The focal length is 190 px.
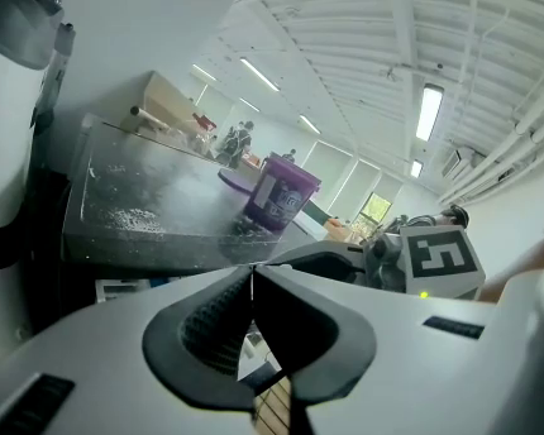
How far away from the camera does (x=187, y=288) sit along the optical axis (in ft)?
0.271

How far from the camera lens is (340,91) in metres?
2.842

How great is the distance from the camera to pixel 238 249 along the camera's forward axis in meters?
0.320

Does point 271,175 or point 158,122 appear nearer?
point 271,175

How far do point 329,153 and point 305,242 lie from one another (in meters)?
4.291

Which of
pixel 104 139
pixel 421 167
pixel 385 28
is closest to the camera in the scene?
pixel 104 139

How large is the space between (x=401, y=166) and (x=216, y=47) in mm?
4980

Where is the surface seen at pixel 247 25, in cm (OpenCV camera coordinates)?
(-31.1, -289.5, 199.4)

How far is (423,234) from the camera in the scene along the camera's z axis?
162mm

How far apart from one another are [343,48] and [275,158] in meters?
2.473

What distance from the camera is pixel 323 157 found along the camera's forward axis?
4.404 meters

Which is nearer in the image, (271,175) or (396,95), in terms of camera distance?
(271,175)

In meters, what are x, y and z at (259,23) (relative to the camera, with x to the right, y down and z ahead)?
(-0.088, -2.380, 1.615)

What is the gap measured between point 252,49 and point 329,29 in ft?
6.219

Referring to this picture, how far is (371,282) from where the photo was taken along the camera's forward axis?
17.2 cm

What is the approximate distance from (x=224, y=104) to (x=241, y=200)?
5.332 metres

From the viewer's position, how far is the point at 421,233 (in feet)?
0.539

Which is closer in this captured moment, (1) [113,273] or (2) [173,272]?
(1) [113,273]

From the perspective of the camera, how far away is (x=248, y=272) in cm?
10.6

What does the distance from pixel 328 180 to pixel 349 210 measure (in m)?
0.885

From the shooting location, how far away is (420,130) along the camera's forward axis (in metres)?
1.979

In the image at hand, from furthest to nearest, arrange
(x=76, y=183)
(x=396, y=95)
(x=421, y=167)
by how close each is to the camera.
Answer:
(x=421, y=167), (x=396, y=95), (x=76, y=183)

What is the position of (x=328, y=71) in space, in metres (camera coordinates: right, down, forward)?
(0.963, -2.253, 2.433)
